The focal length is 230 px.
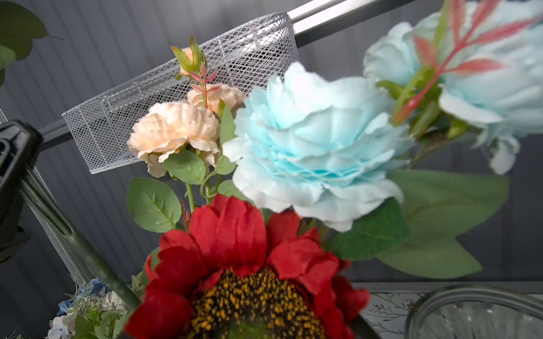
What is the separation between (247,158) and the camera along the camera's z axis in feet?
0.29

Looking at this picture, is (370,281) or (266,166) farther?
(370,281)

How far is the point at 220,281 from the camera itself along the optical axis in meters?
0.09

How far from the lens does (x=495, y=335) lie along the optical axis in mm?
180

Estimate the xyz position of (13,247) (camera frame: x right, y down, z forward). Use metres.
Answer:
(-0.188, 0.054, 0.153)

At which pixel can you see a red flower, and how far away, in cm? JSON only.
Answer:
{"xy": [238, 290], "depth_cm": 8.4}

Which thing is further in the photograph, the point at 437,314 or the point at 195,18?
the point at 195,18

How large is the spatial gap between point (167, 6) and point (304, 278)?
1.496 ft

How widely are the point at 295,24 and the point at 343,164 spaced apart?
31.2cm

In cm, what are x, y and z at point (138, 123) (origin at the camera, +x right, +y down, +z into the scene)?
(-10.2, -3.3, 17.1)

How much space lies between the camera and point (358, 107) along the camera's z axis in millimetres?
82

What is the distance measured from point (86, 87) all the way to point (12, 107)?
0.29 meters

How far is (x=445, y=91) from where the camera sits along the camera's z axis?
0.298ft

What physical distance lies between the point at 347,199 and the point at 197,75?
0.623 ft

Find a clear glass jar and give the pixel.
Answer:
[506, 333]

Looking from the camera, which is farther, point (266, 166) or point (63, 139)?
point (63, 139)

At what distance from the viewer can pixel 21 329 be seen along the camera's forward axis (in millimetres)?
569

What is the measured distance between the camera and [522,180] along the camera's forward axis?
1.214 feet

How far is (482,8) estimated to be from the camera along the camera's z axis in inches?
3.51
